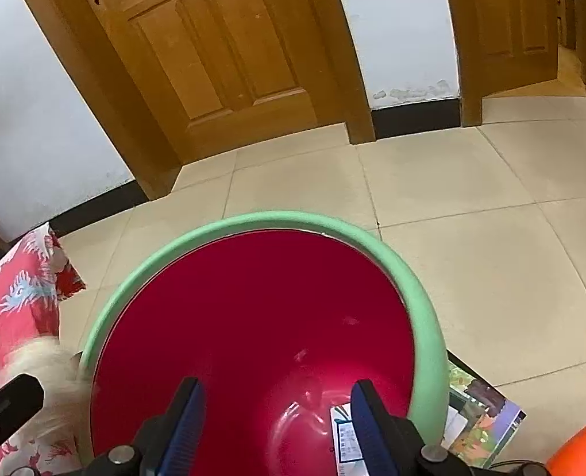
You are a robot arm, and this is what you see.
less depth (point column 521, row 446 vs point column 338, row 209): point column 521, row 446
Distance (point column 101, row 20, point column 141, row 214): 894 mm
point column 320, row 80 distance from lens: 1340 mm
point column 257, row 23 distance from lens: 1177 mm
